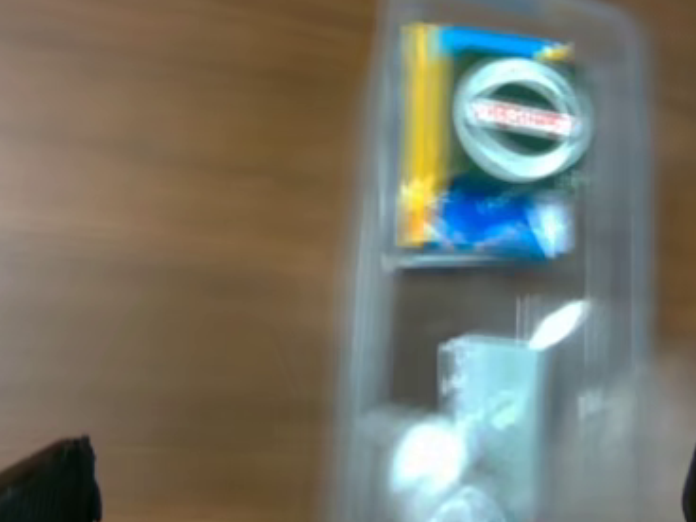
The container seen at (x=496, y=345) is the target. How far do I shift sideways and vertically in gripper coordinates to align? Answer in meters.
It's 0.060 m to the right and 0.132 m down in the gripper's frame.
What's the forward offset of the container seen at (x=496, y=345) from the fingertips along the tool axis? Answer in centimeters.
Roughly 22.8 cm.
